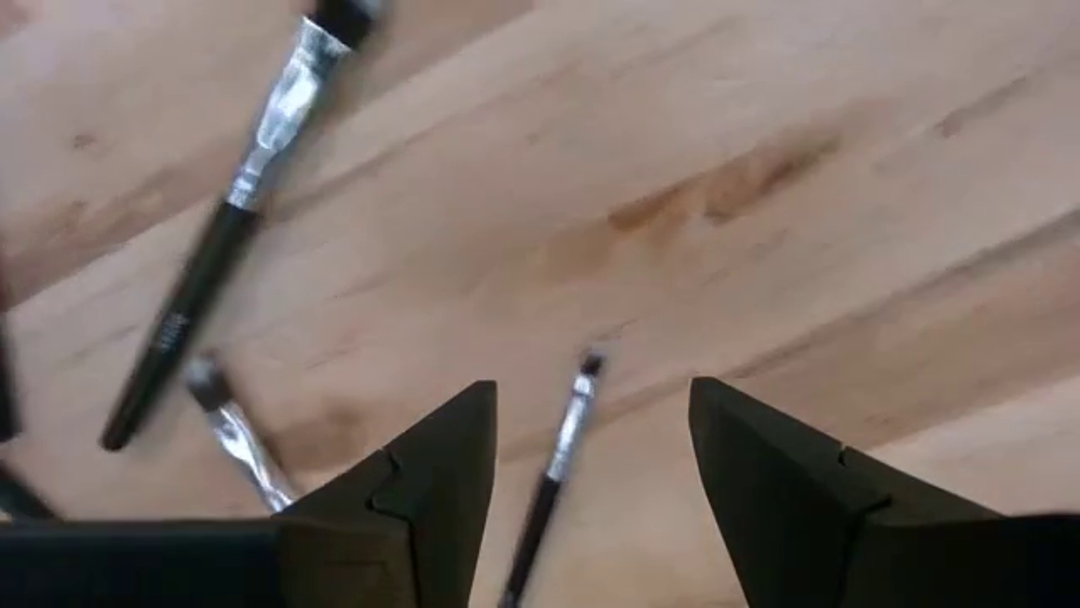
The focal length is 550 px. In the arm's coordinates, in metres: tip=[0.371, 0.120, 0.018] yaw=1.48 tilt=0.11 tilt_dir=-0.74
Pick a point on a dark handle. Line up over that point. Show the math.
Dark handle: at (226, 233)
Spot straight below the gripper: (602, 330)
Error right in the picture ≈ -0.088 m
Error up in the picture ≈ 0.024 m
Picture right, in the arm's axes = (cos(yaw), sin(yaw)) = (cos(1.48), sin(1.48)) = (0.091, 0.996)
Picture up, in the arm's axes = (-sin(yaw), cos(yaw)) = (-0.996, 0.091)
Move = error right * picture right + error up * picture up = -0.088 * (0.091, 0.996) + 0.024 * (-0.996, 0.091) = (-0.032, -0.085) m
New position = tip + move = (0.371, 0.120) + (-0.032, -0.085) = (0.339, 0.035) m
Distance to move = sqrt((-0.032)^2 + (-0.085)^2) = 0.091 m
Lined up before the move (within 0.02 m)? 0.091 >= 0.02, so no
